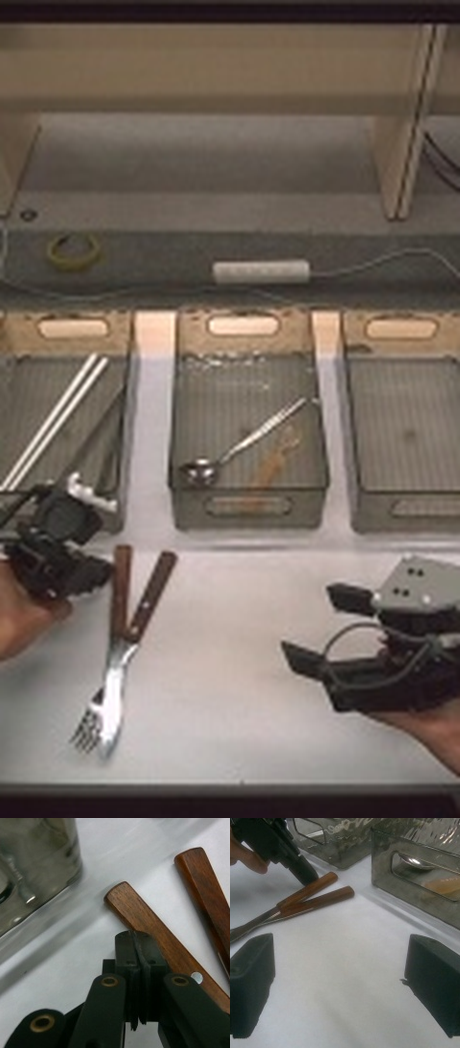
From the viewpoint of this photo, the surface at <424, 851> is 0.203 meters away.
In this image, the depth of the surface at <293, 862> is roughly 0.265 meters.
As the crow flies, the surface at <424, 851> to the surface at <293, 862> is 0.155 meters.
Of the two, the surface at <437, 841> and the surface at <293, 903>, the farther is the surface at <437, 841>.
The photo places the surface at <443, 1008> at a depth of 0.082 meters.
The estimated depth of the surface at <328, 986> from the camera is 0.198 meters.
